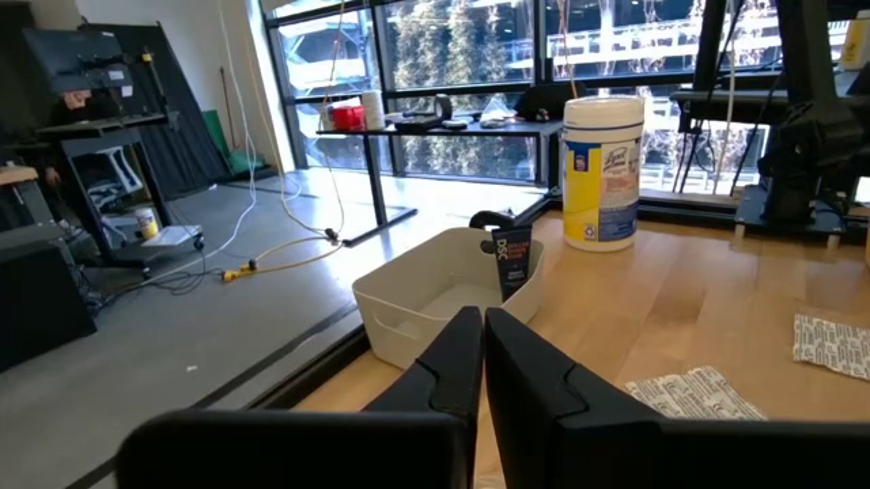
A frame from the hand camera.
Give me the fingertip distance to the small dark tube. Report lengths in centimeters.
Close to 38.6 cm.
